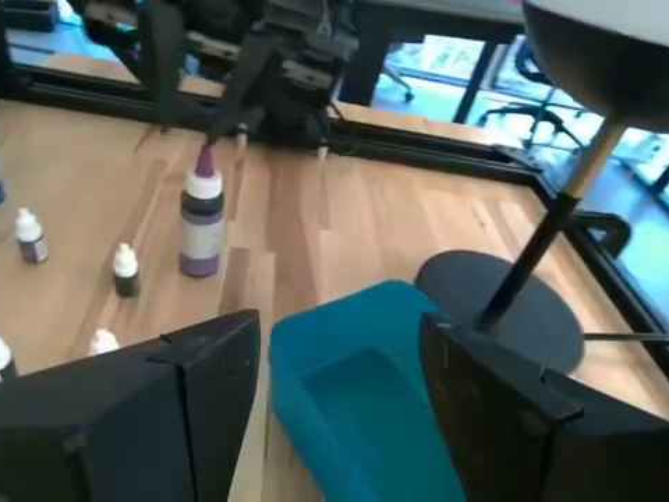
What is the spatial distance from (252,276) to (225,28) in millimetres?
199

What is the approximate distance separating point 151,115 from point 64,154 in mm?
124

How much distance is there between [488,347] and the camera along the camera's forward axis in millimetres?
86

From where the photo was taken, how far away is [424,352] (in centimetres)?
10.3

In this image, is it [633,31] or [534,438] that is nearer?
[534,438]

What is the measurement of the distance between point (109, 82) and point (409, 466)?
571 mm

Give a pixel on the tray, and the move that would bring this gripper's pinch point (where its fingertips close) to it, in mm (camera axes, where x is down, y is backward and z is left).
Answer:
(378,391), offset (83, -226, -29)

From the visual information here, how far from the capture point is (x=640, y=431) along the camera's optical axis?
0.05 m

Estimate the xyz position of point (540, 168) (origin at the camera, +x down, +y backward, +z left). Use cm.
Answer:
(-11.9, -67.6, -29.5)

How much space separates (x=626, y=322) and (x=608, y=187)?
2820mm

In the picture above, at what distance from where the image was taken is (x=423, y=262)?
1.556ft

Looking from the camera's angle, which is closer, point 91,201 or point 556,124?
point 91,201

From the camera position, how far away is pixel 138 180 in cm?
46.8

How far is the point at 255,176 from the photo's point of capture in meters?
0.53

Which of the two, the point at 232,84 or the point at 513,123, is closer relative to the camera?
the point at 232,84

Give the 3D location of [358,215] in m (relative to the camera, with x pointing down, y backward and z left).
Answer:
(-0.040, -0.512, -0.027)

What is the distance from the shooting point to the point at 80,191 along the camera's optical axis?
43.2cm

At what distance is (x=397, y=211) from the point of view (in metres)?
0.54
